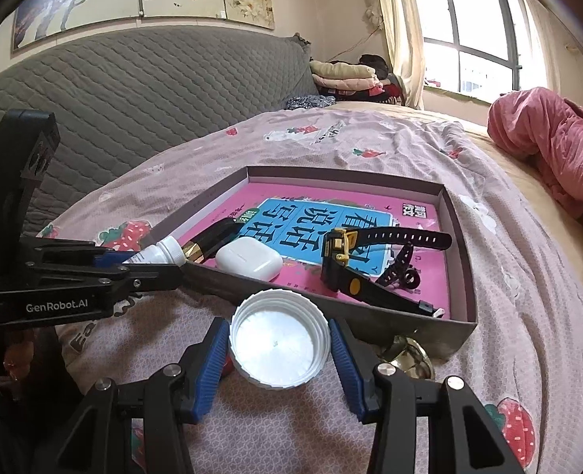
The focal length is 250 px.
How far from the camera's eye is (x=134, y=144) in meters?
0.620

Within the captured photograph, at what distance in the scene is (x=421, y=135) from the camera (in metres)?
0.614

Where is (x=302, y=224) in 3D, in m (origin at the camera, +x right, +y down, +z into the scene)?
(0.012, -0.014, 0.268)

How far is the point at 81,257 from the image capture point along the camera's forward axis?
0.131 m

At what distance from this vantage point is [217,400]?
12.2 centimetres

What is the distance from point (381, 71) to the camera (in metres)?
1.903

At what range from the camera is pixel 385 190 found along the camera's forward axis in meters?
0.310

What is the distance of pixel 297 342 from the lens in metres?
0.112

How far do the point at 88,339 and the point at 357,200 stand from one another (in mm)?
354

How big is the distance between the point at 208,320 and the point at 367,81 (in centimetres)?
195.0

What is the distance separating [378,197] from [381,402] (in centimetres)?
28.5

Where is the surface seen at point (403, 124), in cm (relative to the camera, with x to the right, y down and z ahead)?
(36.4, -37.2, 67.5)

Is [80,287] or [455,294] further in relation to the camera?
[455,294]

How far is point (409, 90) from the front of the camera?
1.922 m

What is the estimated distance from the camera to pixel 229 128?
802 mm

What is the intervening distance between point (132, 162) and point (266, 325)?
0.760 m

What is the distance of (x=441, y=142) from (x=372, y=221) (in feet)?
1.739

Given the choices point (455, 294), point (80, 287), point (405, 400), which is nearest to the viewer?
point (405, 400)

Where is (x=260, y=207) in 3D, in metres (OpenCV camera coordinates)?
(-0.040, -0.038, 0.317)

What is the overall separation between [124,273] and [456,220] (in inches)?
11.00

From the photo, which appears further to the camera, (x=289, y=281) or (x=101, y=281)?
(x=289, y=281)

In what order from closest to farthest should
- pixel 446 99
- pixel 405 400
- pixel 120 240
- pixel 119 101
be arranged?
pixel 405 400 → pixel 120 240 → pixel 119 101 → pixel 446 99
